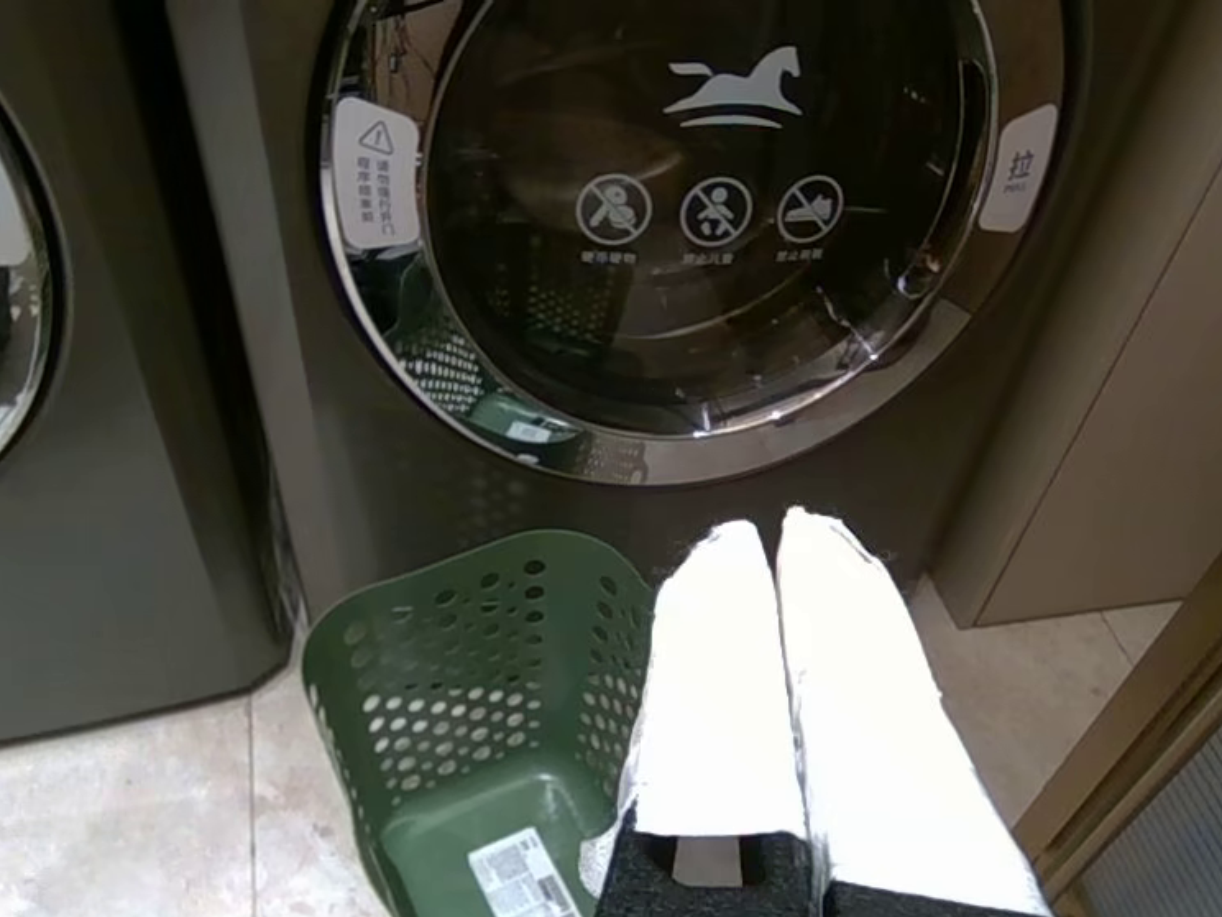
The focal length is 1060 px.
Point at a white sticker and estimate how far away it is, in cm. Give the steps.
Location: (376, 133)
Opposite edges: (374, 103), (376, 248)
Apparent size = √((376 - 374)² + (248 - 103)²) = 145 px
Real size ≈ 9.1 cm
Distance = focal length × real size / apparent size = 1060 × 9.1 / 145 = 66.5 cm
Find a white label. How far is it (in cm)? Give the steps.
Location: (1027, 137)
Opposite edges: (1002, 233), (1034, 110)
Apparent size = √((1034 - 1002)² + (233 - 110)²) = 127 px
Real size ≈ 8.9 cm
Distance = focal length × real size / apparent size = 1060 × 8.9 / 127 = 74.3 cm
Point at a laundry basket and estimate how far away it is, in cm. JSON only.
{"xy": [472, 668], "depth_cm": 93.4}
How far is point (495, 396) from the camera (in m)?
0.81
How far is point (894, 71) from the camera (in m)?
0.70
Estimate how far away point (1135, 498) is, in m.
1.07
